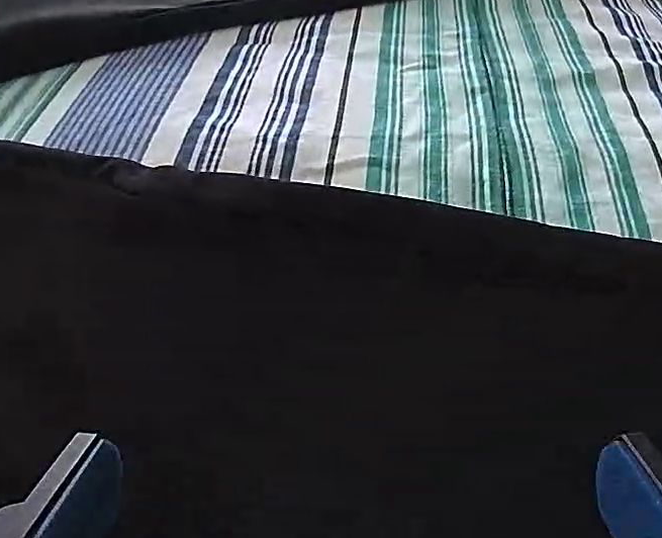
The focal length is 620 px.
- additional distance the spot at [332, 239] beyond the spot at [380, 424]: 3.6 centimeters
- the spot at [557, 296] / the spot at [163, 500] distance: 12.0 centimeters
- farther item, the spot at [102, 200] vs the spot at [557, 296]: the spot at [102, 200]
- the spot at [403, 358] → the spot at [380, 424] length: 2.0 centimeters
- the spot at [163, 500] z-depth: 14.5 centimeters
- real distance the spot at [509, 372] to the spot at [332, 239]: 6.6 centimeters
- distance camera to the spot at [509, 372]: 15.7 centimeters
